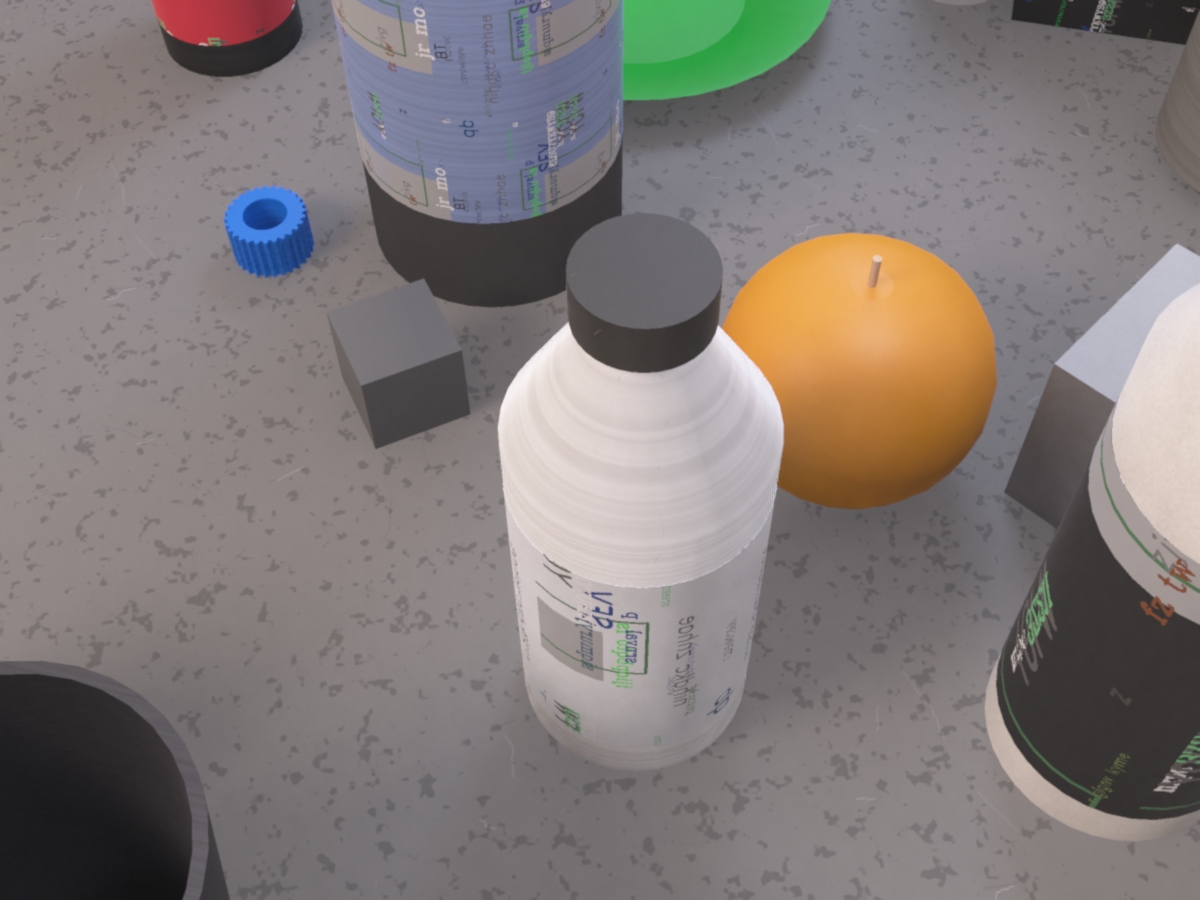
Query: Less than 30 centimetres between the lens and the surface at (x=750, y=664)? True or false?
Result: False.
Query: Less than 90 centimetres between the lens and the cube at (x=400, y=362)? True or false?
Result: True.
Query: Less than 60 centimetres between the lens and the bottle at (x=639, y=500)? True or false?
Result: True.
Query: Less than 100 centimetres between the lens and the gear at (x=269, y=231)? True or false?
Result: True.
Query: Less than 100 centimetres between the lens and the surface at (x=308, y=55)? True or false?
Result: True.
Query: Less than 68 centimetres between the lens and the surface at (x=226, y=238)? True or false?
Result: True.
Query: Depth reading at the surface at (x=1123, y=616)? Answer in centimetres. Tell me briefly.
Result: Close to 30.7 centimetres.
